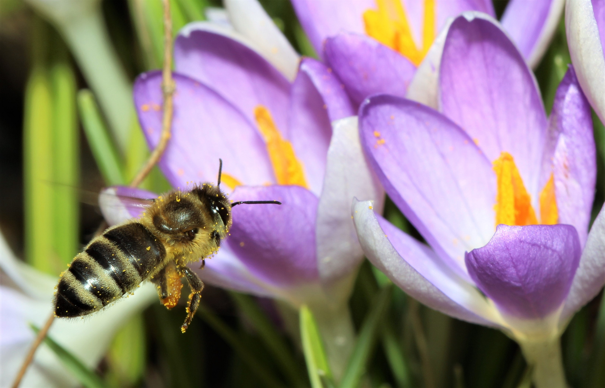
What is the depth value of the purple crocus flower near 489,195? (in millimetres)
Depth: 66 mm.

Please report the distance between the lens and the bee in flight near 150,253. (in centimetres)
Somewhere near 6.6 cm.

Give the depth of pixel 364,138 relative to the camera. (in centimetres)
It's about 6.1 cm away.

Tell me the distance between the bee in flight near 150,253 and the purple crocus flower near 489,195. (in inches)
roughly 1.0 in

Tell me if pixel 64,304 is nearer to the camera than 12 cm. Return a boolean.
True

